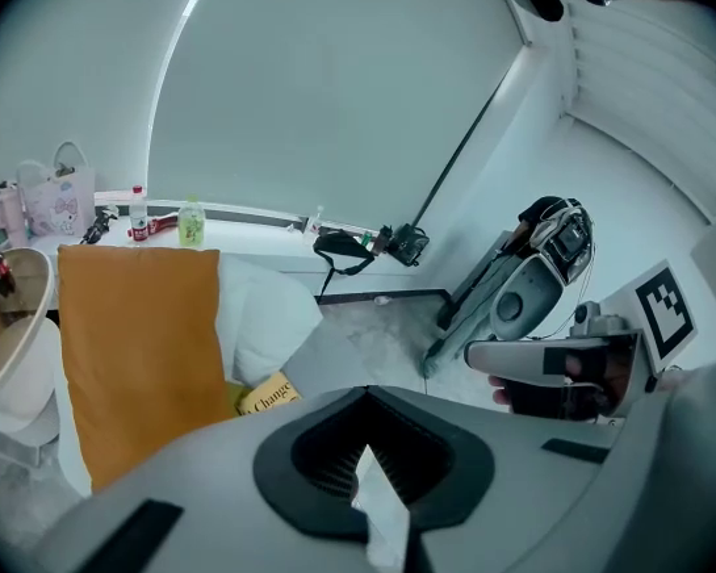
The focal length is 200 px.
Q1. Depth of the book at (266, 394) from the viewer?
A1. 476mm

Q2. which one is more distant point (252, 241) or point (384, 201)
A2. Point (384, 201)

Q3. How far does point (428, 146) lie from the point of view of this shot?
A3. 1129mm

